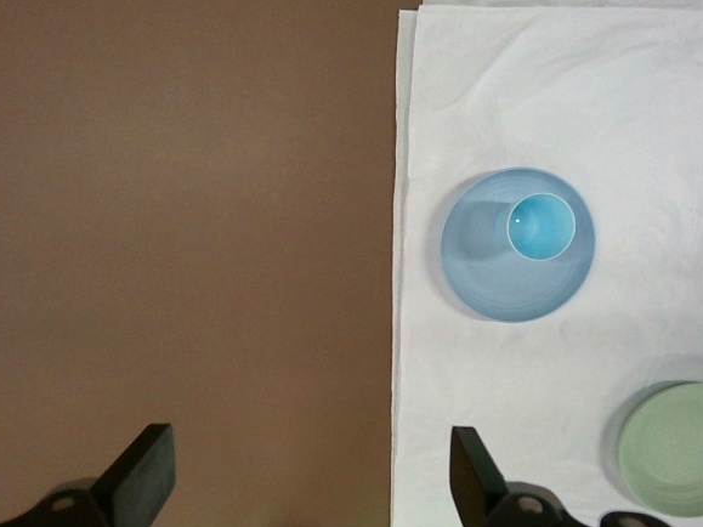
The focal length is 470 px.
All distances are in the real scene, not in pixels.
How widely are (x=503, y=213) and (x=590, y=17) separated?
10.00 inches

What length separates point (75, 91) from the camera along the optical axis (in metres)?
0.604

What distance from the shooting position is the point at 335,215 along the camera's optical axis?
0.622 metres

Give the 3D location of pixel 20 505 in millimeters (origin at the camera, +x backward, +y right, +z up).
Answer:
(-687, -503, -367)

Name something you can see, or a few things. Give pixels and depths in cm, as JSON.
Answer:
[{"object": "cup", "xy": [542, 225], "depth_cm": 59.5}]

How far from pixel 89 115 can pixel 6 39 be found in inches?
5.37

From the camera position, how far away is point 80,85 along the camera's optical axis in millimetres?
602

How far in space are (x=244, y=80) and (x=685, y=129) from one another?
0.557 meters

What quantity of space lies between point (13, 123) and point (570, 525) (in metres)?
0.748

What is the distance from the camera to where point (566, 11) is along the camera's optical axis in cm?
58.0

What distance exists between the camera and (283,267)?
633 millimetres

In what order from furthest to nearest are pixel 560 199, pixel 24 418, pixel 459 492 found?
pixel 24 418, pixel 560 199, pixel 459 492

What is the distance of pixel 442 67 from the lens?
1.940 ft

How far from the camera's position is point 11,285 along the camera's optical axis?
64.1cm

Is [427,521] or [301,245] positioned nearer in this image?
[301,245]

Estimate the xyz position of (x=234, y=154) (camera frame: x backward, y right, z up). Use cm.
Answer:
(-61.3, -15.2, 14.1)

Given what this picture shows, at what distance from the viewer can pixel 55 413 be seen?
66.6cm

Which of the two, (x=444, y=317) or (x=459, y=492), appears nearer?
(x=459, y=492)
